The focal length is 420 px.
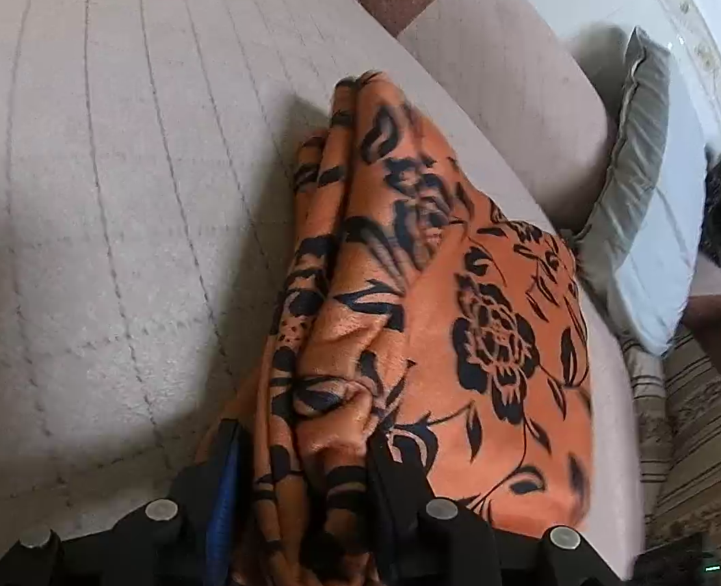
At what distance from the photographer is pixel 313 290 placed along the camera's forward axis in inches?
5.13

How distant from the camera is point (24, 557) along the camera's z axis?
1.76 inches

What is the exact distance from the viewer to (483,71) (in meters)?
0.559

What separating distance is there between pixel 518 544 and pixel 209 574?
59 mm

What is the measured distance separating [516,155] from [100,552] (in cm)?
70.0

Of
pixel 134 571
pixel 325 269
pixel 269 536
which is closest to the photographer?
pixel 134 571

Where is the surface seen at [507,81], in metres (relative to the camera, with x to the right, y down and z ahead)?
(0.236, -0.323, 0.568)

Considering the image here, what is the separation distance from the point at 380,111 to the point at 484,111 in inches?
19.57

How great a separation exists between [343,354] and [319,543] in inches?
1.93

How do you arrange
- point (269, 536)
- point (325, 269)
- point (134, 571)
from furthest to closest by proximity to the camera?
point (325, 269) > point (269, 536) > point (134, 571)

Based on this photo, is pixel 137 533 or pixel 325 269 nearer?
pixel 137 533

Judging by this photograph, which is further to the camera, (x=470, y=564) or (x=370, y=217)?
(x=370, y=217)

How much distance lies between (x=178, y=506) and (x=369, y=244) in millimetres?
96

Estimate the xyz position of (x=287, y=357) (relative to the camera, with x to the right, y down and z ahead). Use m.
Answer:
(-0.020, 0.018, 0.114)

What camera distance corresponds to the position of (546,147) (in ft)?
2.033

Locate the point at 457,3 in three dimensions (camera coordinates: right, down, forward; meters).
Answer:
(0.160, -0.426, 0.511)

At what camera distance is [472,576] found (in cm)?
5.6

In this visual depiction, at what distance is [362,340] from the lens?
116mm

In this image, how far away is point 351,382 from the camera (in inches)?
4.22

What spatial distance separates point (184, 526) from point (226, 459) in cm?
2.3

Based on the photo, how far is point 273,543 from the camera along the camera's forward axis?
8.5 cm

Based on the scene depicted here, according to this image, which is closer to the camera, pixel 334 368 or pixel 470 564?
pixel 470 564

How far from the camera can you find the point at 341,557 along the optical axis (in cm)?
8.4
